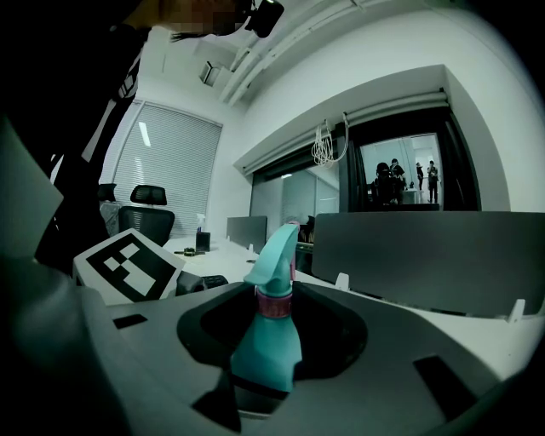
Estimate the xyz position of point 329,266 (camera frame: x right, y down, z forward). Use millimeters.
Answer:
(191, 160, 410)

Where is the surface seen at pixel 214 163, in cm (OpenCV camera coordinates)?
(-78.0, -74.3, 152.5)

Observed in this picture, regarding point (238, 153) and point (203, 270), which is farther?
point (238, 153)

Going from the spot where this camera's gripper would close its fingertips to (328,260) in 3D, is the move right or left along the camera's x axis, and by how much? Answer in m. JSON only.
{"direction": "right", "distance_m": 0.196}

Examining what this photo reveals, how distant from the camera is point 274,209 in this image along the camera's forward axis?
1912mm

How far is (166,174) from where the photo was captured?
1.197 metres

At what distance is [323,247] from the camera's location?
43.7 centimetres

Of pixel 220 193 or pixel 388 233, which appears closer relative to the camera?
pixel 388 233

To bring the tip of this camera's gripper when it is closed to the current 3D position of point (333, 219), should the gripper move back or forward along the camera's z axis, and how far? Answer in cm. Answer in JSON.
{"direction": "forward", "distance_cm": 30.7}

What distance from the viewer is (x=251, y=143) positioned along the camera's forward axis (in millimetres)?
1292

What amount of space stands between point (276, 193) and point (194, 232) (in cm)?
122.8

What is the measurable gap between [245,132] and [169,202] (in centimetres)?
129.7

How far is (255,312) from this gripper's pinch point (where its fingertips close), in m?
0.028

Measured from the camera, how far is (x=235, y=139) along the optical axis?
1.658 m

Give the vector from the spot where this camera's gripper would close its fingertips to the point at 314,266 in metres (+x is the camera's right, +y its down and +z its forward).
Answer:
(0.161, 0.122, 0.352)

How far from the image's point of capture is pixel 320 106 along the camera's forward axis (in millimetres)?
669

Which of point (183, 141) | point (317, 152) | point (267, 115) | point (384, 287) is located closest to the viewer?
point (384, 287)

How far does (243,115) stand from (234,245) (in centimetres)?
198.7

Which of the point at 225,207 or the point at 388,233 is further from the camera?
the point at 225,207

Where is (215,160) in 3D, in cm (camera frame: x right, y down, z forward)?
(-76.2, -78.0, 153.0)

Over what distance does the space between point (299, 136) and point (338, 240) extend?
97.5 centimetres

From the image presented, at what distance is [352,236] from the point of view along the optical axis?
357 millimetres

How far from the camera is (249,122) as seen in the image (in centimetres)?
146.0

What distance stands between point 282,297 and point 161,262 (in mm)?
101

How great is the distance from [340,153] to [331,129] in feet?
0.844

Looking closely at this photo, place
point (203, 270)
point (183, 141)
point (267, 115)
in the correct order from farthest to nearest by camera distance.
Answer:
point (183, 141) → point (267, 115) → point (203, 270)

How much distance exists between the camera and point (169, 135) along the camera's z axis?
114.6 centimetres
